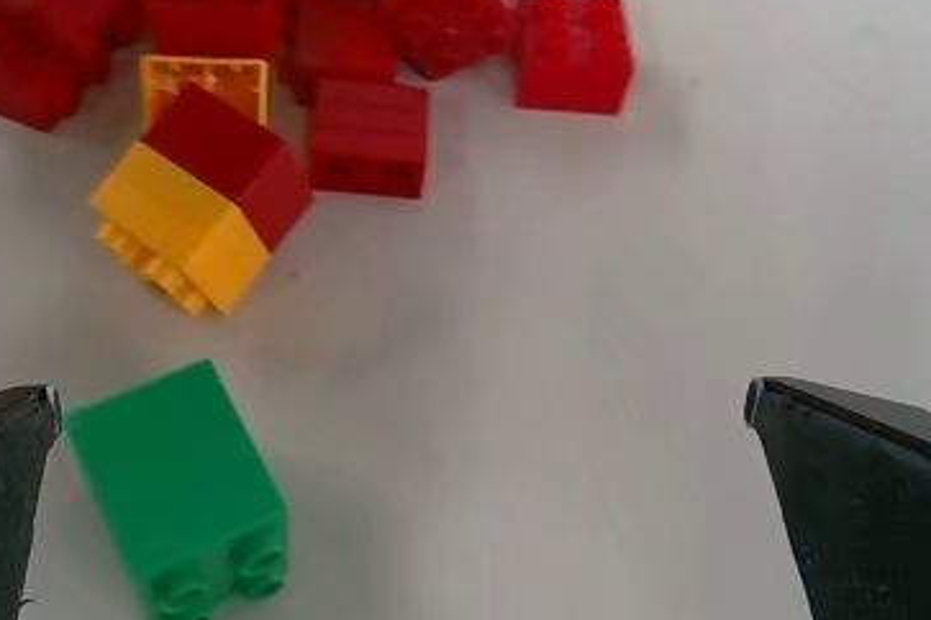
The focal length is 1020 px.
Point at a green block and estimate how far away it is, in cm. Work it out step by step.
Position in the image: (178, 495)
Edges: (138, 385), (234, 601)
Size in pixels = sqrt((234 - 138)^2 + (601 - 385)^2) = 236 px
Physical size ≈ 4.4 cm
Distance = focal length * physical size / size in pixels = 1020 * 4.4 / 236 = 19.0 cm
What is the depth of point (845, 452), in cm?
8.5
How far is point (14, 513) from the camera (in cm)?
9.1
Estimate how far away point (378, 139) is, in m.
0.249
